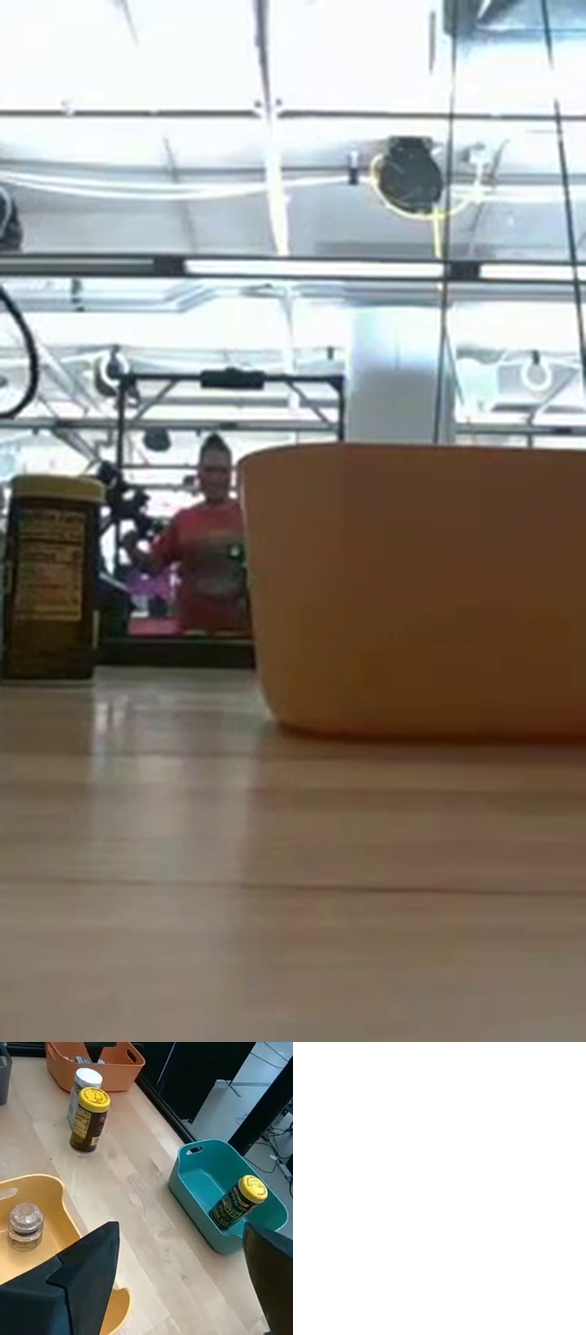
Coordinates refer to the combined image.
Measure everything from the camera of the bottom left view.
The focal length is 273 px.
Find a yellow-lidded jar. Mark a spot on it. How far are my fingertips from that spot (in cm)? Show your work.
Where the fingertips would meet: pixel (182, 1231), depth ≈ 10.9 cm
Yellow-lidded jar: pixel (238, 1201), depth ≈ 43.8 cm
Ahead = object depth - fingertip depth = 43.8 - 10.9 = 32.9 cm
Right of the fingertips ≈ 12.2 cm
Down from the fingertips ≈ 0.8 cm
Total distance = √(ahead² + right² + down²) = √(32.9² + 12.2² + 0.8²) = 35.1 cm
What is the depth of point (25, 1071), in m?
0.573
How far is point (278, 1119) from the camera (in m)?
3.027
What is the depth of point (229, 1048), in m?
1.837
